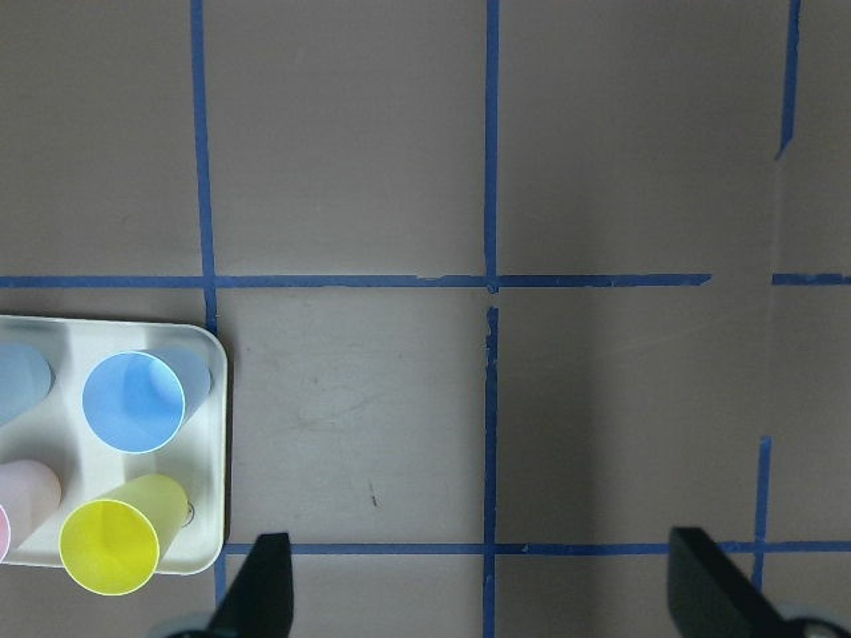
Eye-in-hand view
1. remaining fingertip advance to the cup near column 140, row 392?
Options: 16.6 cm | 68.9 cm | 33.8 cm
33.8 cm
2. In which lateral direction, left or right, does the cup near column 140, row 392 sit relative to the gripper?
Options: right | left
left
